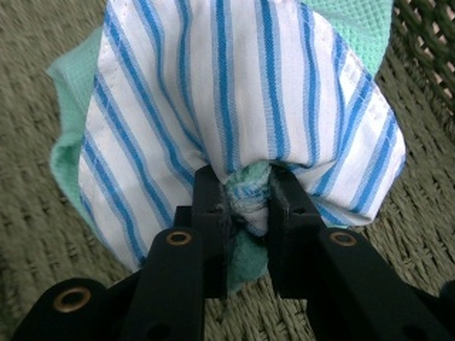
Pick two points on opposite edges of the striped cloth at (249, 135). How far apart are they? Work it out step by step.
True size ≈ 10.3 cm
Edges: (84, 135), (401, 135)
Size in pixels = 401 - 84 = 317 px
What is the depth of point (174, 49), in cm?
9.3
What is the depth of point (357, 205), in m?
0.098
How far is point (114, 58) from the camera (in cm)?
10.1
